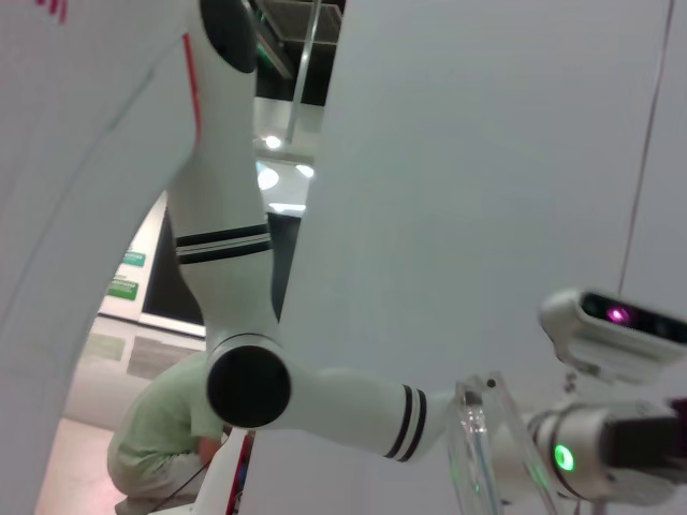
which one closer to camera, the spot at pixel x=163, y=393 or the spot at pixel x=181, y=107?
Answer:
spot at pixel x=181, y=107
Figure out whether the spot at pixel x=232, y=233 or the crouching person @ x=162, y=452 is nearer the camera.
Answer:
spot at pixel x=232, y=233
Work out how far the spot at pixel x=428, y=380 is from the camera's viewpoint. Answer in metres. Leave out the unit.
Answer:
0.722
What's the z-distance of the spot at pixel x=540, y=269 from the camera? Answer in metres. Leave out the unit.
Answer:
0.715
